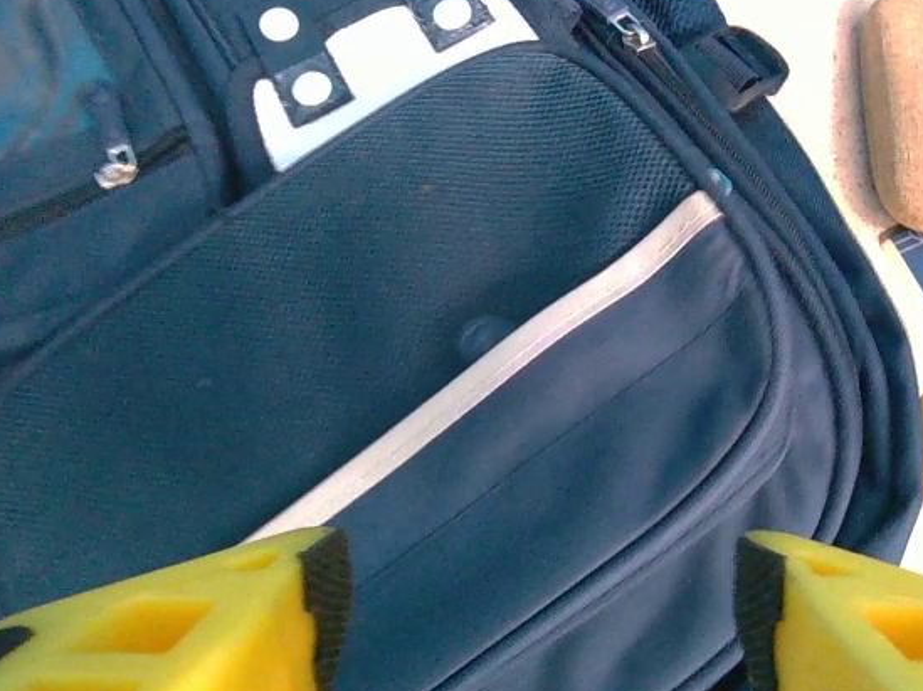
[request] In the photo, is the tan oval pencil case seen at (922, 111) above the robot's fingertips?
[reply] Yep.
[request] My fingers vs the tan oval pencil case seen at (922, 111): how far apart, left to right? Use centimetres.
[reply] 21 cm to the right or so.
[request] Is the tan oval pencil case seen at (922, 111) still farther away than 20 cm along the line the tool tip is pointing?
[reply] Yep
